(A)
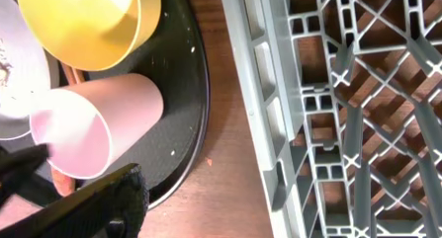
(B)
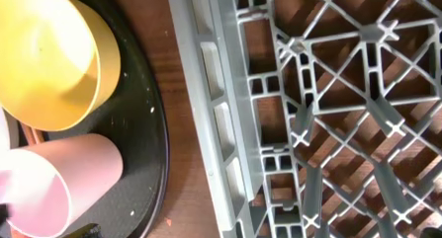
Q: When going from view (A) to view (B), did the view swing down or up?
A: Up.
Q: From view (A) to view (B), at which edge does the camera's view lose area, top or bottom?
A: Bottom.
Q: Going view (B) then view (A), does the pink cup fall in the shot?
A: No.
